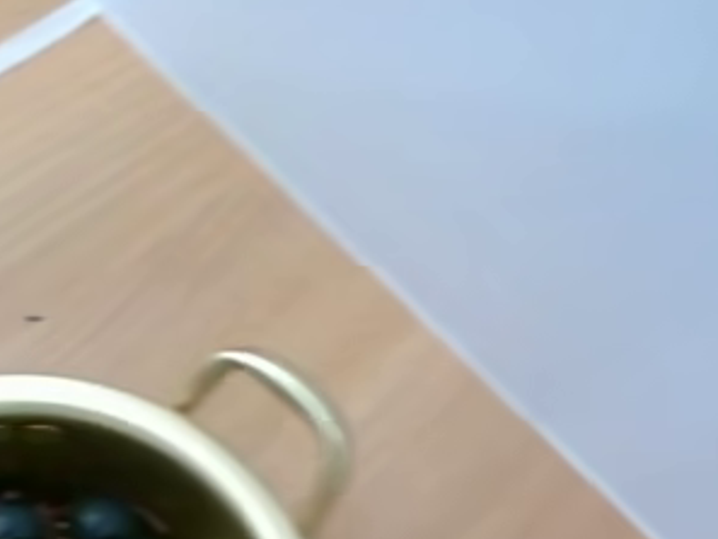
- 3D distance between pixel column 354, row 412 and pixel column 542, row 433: 2.9 inches.
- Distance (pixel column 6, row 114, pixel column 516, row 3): 8.8 inches.
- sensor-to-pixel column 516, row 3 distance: 10.3 inches.
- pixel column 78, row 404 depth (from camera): 10.0 inches.
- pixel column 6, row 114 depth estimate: 15.2 inches.
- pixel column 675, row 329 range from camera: 11.3 inches.
